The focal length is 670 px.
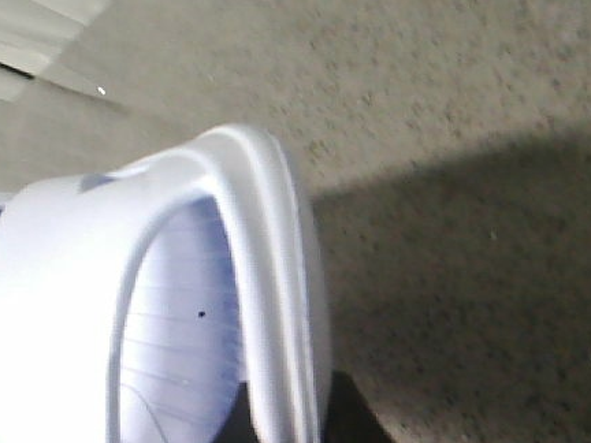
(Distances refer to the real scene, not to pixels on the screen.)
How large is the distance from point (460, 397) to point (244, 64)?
0.925 ft

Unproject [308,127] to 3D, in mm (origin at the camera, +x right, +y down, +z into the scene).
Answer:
(7, -50, 360)

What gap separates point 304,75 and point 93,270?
27.1 cm

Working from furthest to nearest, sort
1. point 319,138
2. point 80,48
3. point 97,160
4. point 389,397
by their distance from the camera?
point 80,48 → point 97,160 → point 319,138 → point 389,397

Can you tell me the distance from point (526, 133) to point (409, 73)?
7.7 cm

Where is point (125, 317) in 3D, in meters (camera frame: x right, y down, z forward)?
(-0.030, 0.017, 0.119)

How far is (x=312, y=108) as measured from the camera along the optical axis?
36.1 cm

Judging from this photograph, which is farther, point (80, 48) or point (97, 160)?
point (80, 48)

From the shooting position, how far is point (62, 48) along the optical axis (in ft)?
2.77

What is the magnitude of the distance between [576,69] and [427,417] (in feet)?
0.44

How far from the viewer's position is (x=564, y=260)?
0.21 meters

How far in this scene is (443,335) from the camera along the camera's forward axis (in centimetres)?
24.7

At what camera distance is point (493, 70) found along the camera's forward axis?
0.865 feet

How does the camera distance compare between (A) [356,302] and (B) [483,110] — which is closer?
(B) [483,110]

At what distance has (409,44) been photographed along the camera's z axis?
0.31m

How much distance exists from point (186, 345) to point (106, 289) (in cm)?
4.5

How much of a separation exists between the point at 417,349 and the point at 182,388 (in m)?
0.12

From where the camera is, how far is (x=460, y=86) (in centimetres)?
27.5

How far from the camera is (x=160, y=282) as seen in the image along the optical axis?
16.3 centimetres

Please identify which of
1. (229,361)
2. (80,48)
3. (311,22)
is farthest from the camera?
(80,48)

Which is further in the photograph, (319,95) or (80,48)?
(80,48)

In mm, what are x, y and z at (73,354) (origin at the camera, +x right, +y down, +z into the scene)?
(-41, 25, 124)

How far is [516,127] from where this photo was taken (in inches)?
9.71
